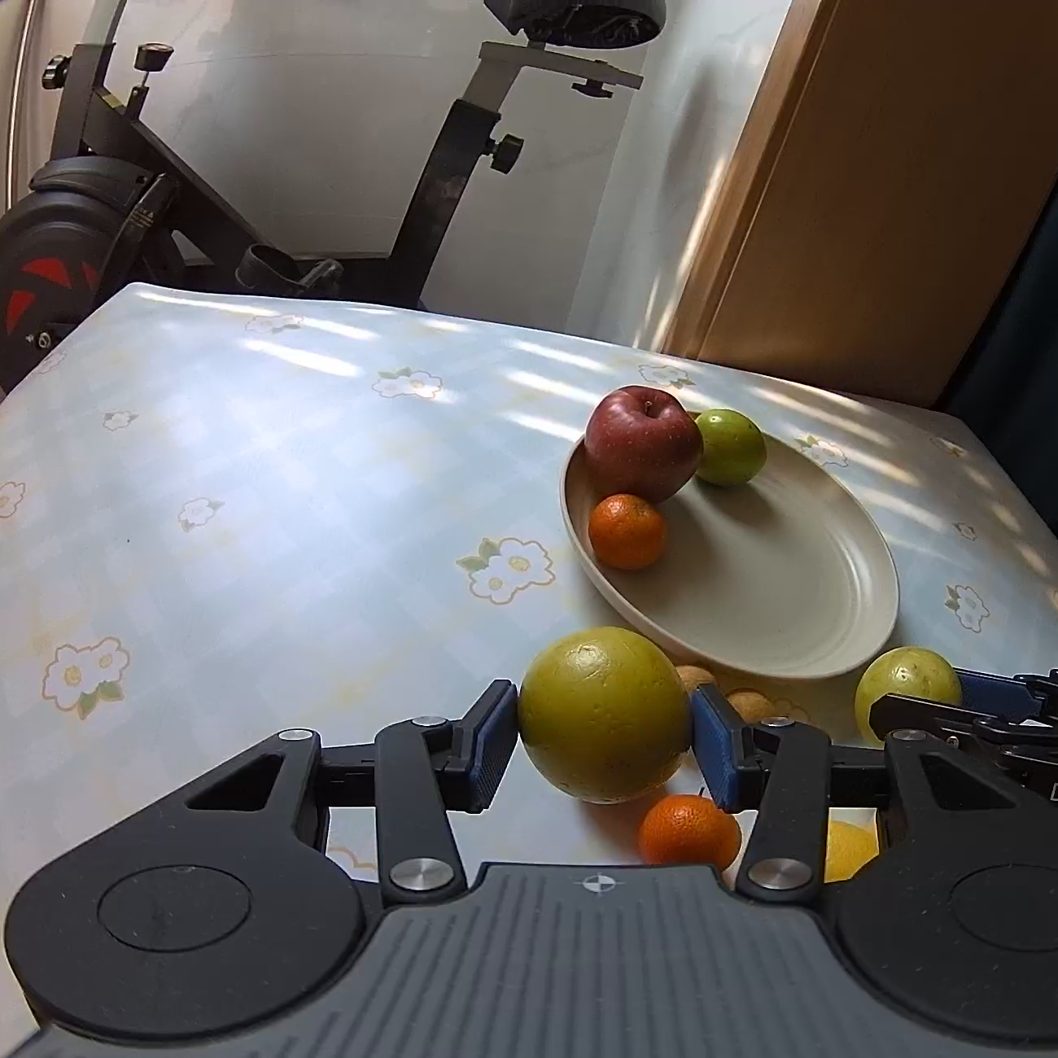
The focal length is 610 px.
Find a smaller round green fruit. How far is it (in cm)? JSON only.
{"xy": [732, 439], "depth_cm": 34.3}
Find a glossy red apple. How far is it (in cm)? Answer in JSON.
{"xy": [641, 439], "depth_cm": 29.2}
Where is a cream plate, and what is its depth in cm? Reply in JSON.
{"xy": [776, 574], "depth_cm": 32.8}
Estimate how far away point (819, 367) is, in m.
0.570
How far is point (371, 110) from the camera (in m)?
0.763
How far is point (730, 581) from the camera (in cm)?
31.5
